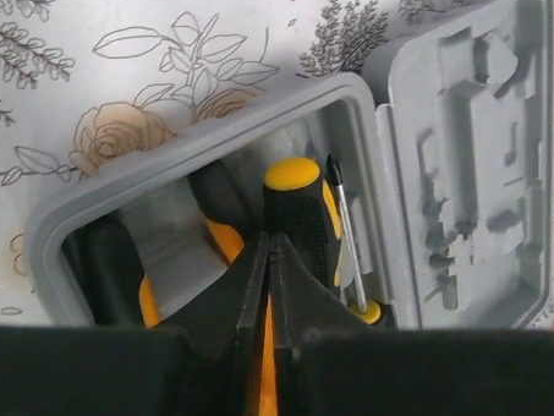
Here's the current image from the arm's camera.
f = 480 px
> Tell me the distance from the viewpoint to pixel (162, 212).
Roughly 152 mm.
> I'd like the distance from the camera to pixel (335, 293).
Roughly 175 mm.
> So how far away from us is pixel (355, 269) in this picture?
200 mm from the camera.
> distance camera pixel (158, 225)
Depth: 152 mm.
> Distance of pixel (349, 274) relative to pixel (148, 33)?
Close to 121 mm.
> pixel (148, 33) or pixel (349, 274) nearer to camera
It's pixel (148, 33).
